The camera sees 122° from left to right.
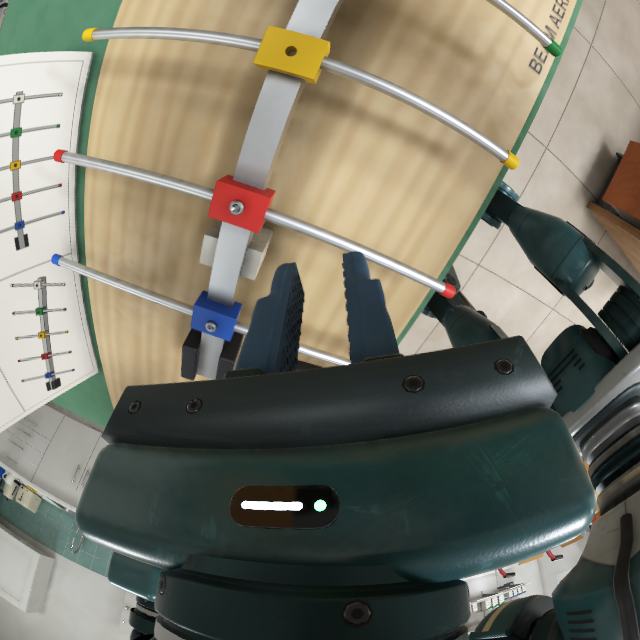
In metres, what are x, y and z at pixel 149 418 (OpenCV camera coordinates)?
(-0.043, 0.025, 0.065)

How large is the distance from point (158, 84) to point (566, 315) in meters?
1.925

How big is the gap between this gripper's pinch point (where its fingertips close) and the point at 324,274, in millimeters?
111

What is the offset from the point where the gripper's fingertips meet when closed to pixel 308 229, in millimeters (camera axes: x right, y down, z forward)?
(-8, -31, 24)

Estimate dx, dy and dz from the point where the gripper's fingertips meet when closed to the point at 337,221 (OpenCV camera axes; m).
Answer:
(0.012, -0.055, 0.080)

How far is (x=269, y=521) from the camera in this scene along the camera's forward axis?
0.134 ft

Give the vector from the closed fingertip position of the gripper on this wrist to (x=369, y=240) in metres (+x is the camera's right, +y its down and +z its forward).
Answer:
(0.039, -0.042, 0.089)

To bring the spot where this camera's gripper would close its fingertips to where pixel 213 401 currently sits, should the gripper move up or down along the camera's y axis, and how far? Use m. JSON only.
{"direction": "down", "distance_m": 0.042}

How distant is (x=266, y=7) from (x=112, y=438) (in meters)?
0.258

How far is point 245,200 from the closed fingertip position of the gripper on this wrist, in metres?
0.065

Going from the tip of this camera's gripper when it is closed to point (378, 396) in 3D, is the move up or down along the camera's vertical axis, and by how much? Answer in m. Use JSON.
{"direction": "down", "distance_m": 0.038}

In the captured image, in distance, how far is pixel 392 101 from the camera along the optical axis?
0.171m

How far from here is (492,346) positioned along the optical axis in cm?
6.1

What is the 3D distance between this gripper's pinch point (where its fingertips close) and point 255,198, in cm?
6.2

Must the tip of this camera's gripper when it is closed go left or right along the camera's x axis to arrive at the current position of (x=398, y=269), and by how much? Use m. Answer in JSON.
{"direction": "right", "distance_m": 0.049}

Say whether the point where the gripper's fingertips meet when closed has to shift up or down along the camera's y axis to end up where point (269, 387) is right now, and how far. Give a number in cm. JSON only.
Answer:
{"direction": "down", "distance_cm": 3.8}

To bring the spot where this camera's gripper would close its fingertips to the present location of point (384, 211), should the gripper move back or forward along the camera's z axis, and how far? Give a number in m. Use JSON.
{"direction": "forward", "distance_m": 0.073}

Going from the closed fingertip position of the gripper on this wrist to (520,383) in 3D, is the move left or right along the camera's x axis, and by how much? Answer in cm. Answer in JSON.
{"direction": "right", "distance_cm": 4.0}

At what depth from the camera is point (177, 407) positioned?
0.067 metres

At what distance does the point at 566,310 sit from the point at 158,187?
186.8 centimetres
